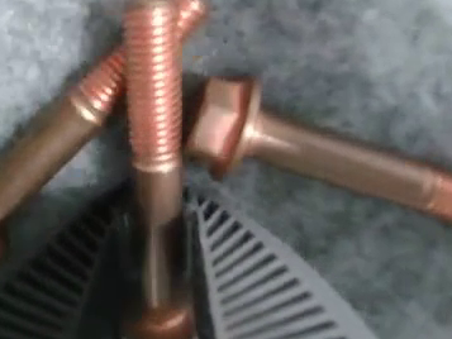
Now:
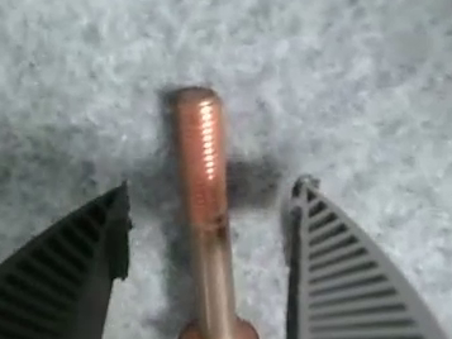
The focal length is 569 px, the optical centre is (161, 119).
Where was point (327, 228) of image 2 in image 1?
on the gripper
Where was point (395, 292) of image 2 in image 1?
on the gripper
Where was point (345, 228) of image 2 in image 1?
on the gripper
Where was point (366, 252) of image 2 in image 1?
on the gripper
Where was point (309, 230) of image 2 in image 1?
on the gripper
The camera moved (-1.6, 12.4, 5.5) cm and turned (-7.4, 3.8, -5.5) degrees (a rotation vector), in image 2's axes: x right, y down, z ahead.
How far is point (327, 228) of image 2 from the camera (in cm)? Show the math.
In image 1: it moves with the camera, so can't triangulate
Depth by eye: about 10.5 cm
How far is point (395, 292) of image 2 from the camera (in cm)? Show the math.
In image 1: it moves with the camera, so can't triangulate
Depth by eye: about 8.9 cm
